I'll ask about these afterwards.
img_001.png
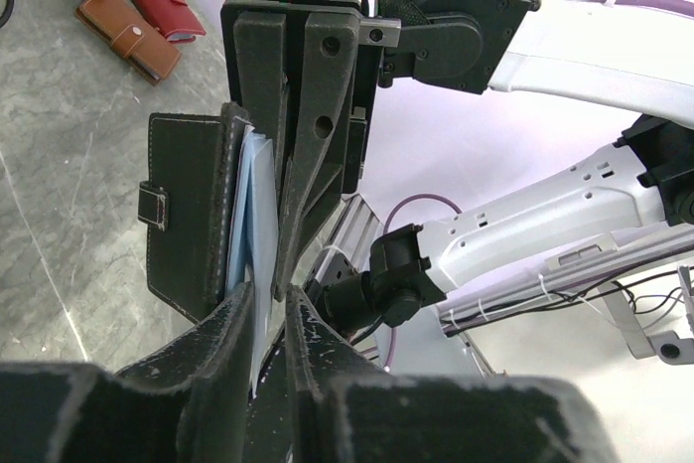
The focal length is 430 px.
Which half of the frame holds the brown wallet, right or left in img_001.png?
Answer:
left
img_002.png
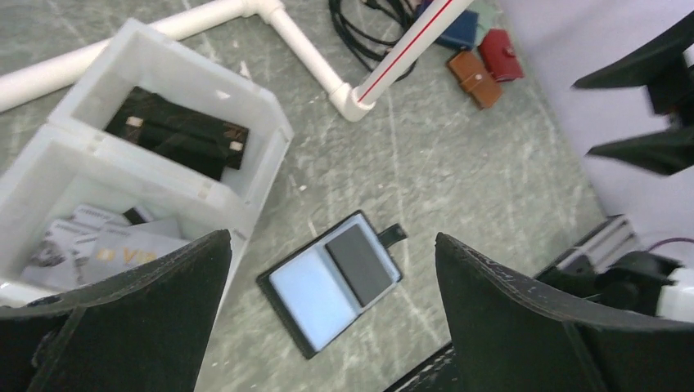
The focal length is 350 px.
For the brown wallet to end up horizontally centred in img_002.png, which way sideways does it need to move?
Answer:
left
